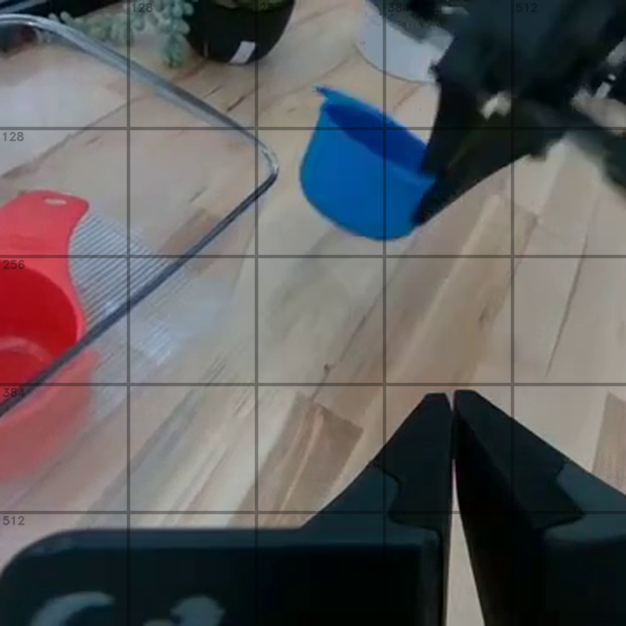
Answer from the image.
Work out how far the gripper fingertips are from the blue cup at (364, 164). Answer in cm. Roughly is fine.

Approximately 19 cm.

